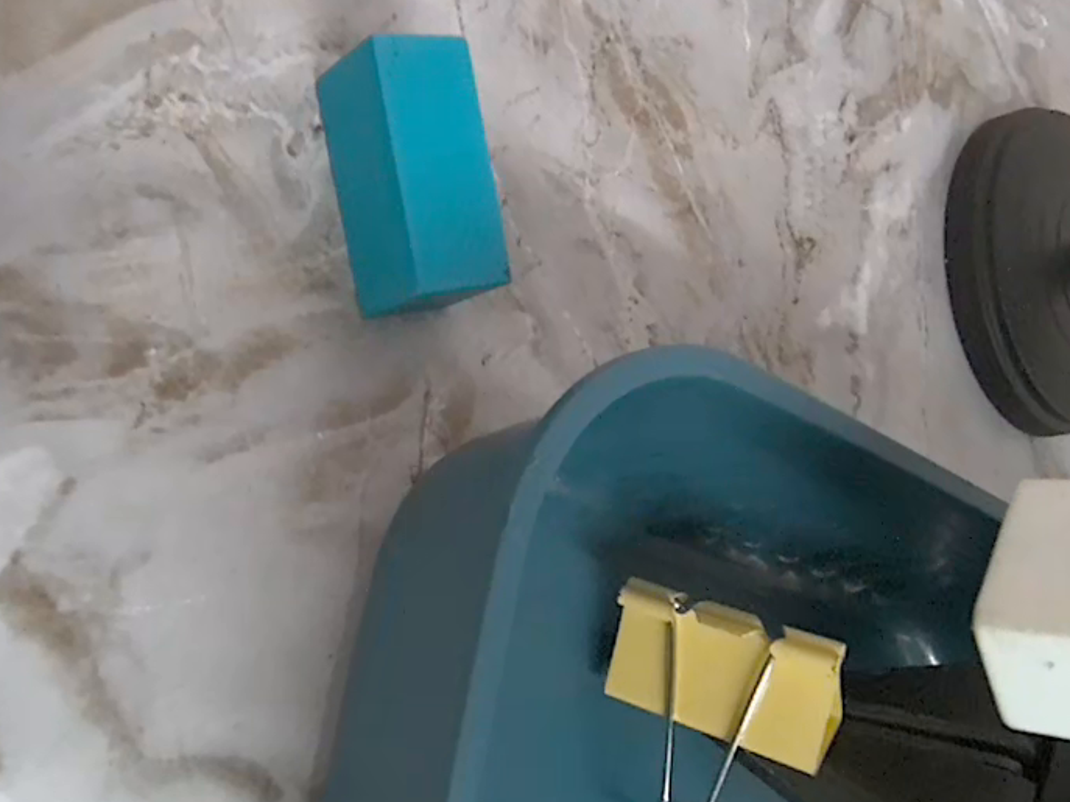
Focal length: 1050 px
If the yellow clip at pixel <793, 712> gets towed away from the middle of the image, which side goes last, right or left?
left
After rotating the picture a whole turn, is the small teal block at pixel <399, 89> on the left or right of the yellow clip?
left
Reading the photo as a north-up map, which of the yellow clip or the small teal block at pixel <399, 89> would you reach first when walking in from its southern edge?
the yellow clip
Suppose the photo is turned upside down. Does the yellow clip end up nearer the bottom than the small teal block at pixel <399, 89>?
no
